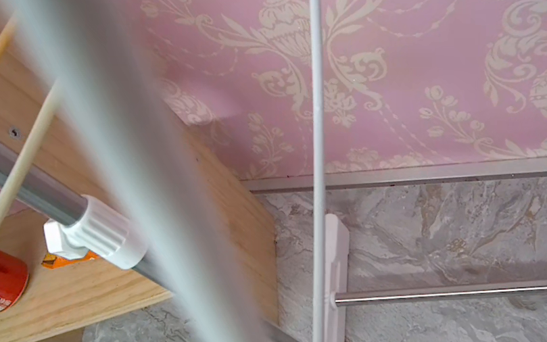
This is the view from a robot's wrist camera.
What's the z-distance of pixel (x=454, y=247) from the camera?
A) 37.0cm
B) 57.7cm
B)
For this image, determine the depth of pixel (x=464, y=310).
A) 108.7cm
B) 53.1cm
B)
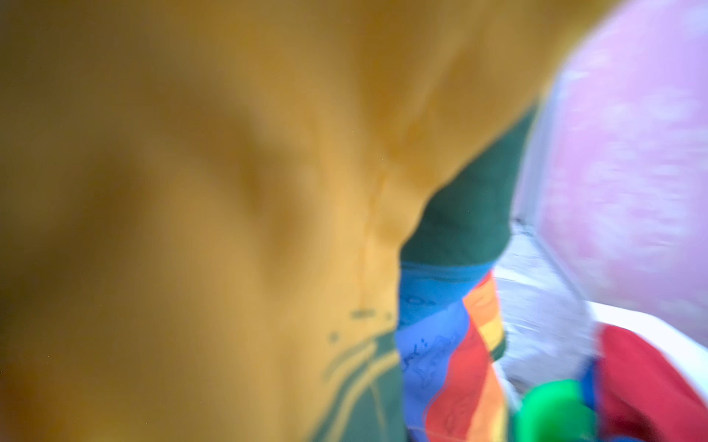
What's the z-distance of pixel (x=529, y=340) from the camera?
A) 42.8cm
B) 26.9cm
A)
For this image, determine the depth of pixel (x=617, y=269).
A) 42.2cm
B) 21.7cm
A)
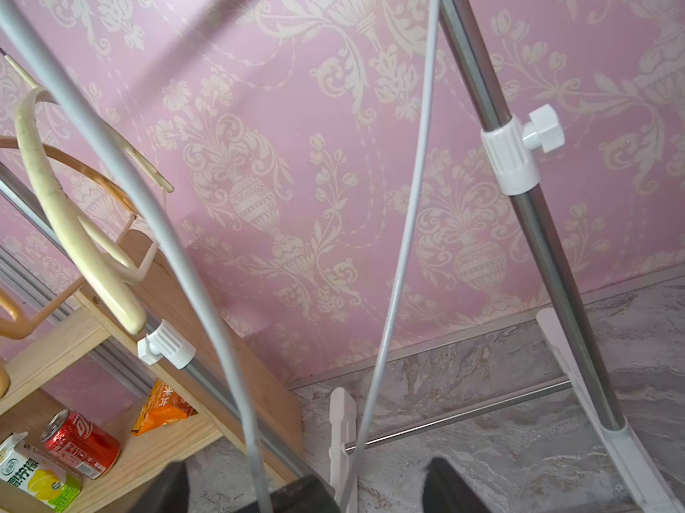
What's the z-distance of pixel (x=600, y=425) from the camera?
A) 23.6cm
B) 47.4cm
B)
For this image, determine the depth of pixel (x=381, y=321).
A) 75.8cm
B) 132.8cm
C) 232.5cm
A)
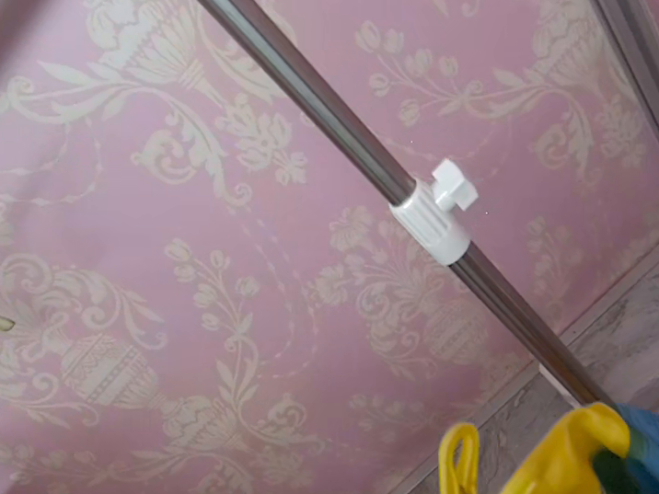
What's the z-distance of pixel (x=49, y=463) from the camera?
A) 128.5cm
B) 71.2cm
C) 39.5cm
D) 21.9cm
B)
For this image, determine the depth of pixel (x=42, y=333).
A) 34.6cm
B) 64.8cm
B)
